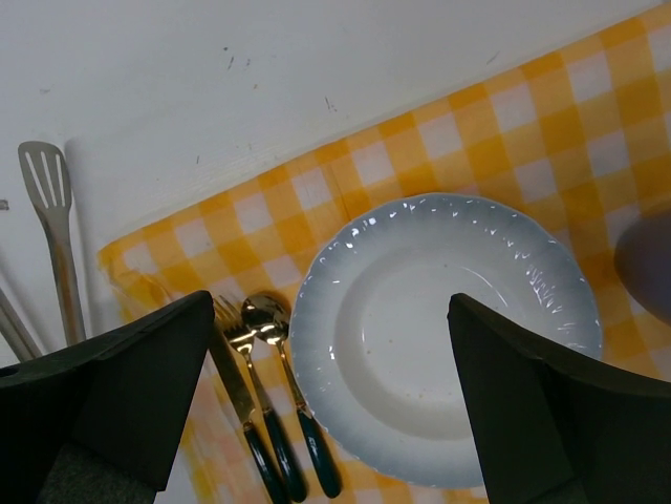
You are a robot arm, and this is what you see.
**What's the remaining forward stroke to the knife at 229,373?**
6.1 cm.

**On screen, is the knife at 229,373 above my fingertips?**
No.

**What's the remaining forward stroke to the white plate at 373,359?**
5.8 cm.

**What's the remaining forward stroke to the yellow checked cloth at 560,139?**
15.4 cm.

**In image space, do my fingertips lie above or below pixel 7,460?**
Above.

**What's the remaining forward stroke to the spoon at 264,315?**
8.2 cm.

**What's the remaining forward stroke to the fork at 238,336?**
7.8 cm.

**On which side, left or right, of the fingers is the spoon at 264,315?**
Left.

